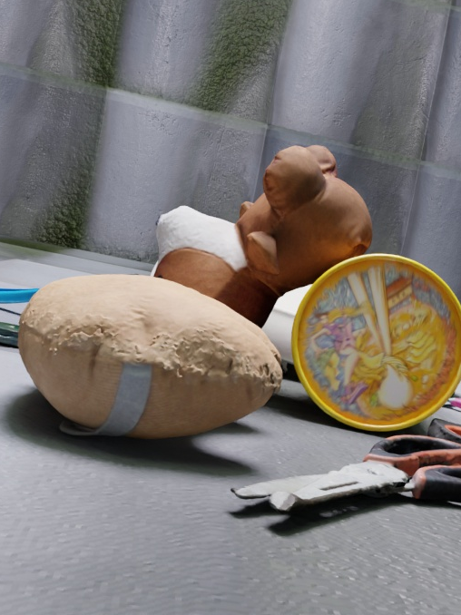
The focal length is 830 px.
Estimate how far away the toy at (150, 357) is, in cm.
48.0
